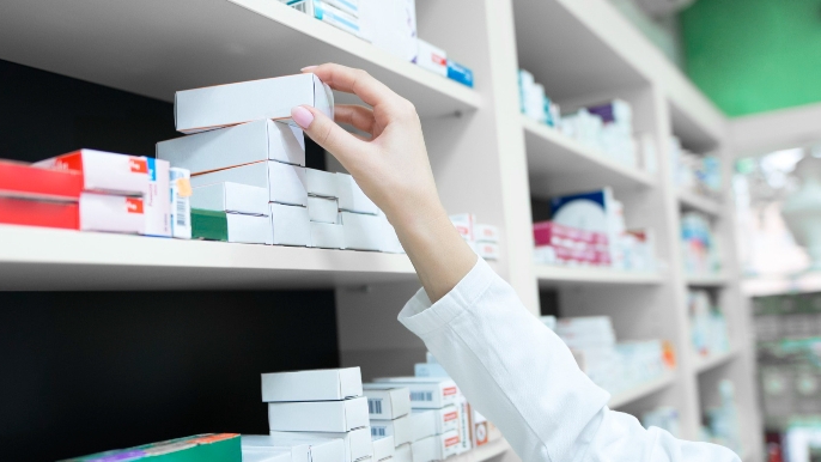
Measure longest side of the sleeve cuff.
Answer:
About 8.6 cm.
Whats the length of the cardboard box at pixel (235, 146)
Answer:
About 12.3 cm.
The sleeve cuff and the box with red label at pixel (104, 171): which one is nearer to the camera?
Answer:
The box with red label.
